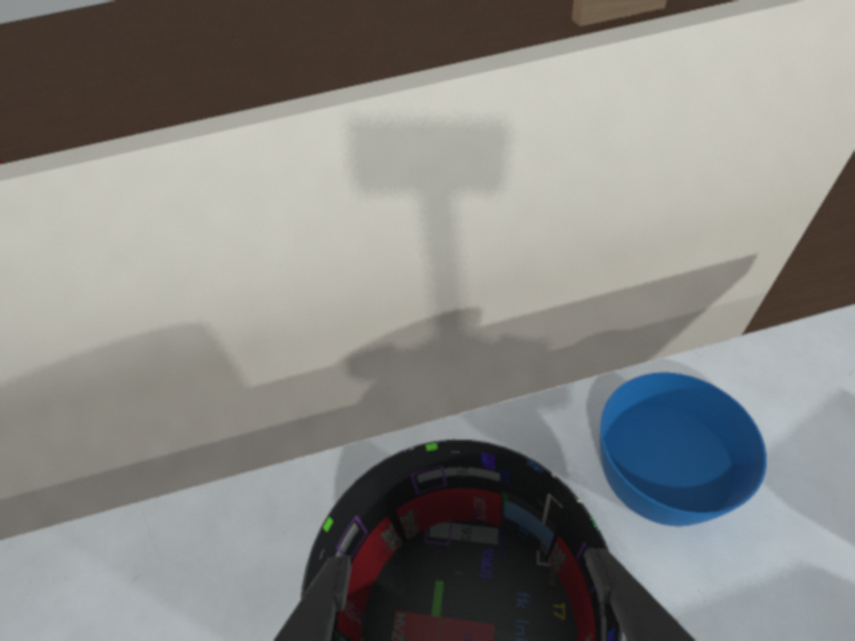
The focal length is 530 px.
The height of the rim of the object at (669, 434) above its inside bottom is 38 mm.
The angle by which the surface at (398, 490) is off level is 89 deg.
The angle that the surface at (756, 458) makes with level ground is 83 deg.
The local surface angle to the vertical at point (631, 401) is 10 deg.
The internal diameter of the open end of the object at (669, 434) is 100 mm.
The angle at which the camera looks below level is 51 deg.
